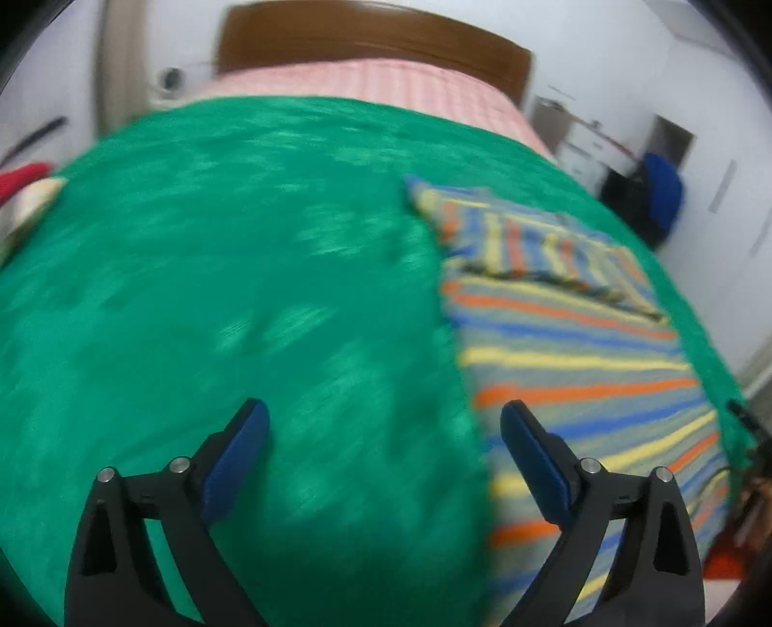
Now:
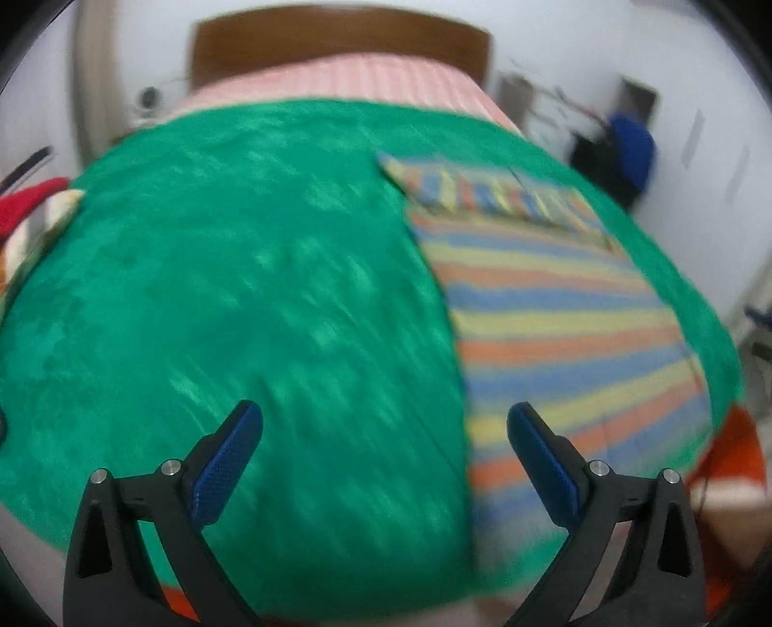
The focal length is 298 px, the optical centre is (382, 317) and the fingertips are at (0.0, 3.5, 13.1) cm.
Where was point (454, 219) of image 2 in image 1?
[498, 281]
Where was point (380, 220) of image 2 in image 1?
[403, 280]
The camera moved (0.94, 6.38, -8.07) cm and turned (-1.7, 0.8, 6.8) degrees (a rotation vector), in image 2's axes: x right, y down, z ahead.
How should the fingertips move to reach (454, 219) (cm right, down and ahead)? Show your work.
Match in image 1: (498, 281)
Lens distortion: too large to triangulate
Estimated depth ≈ 30.0 cm
Right of the camera ≈ 7.7 cm
Down from the camera ≈ -10.4 cm
Offset = (right, down, depth) − fingertips = (7.7, -10.4, 30.0) − (0.0, 3.5, 13.1) = (7.7, -13.9, 16.9) cm
Between the fingers? no
